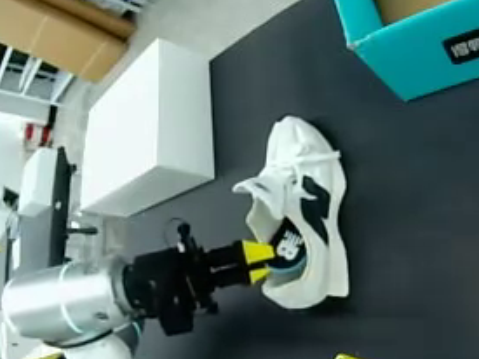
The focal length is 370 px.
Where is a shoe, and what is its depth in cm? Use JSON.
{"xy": [298, 187], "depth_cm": 48.3}
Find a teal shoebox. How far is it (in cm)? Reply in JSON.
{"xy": [431, 39], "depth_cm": 29.8}
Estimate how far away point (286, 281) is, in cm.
47.9
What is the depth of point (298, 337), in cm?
53.8
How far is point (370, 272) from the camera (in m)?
0.459
